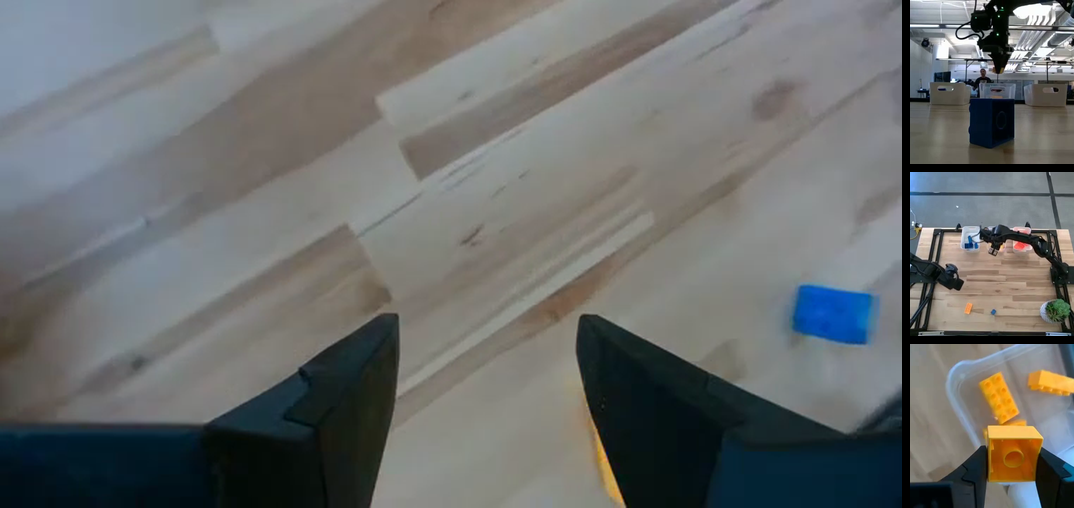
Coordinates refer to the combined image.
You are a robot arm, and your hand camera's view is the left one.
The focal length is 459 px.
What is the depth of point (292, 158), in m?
0.20
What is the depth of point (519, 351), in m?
0.24
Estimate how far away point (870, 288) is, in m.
0.32
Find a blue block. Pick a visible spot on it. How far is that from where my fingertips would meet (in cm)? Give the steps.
Where the fingertips would meet: at (496, 337), depth ~ 11.0 cm
Blue block: at (830, 314), depth ~ 28.1 cm
Forward = object depth - fingertip depth = 28.1 - 11.0 = 17.1 cm
Right of the fingertips ~ 22.4 cm
Down from the fingertips ~ 1.6 cm
Total distance = sqrt(forward**2 + right**2 + down**2) = sqrt(17.1**2 + 22.4**2 + 1.6**2) = 28.2 cm
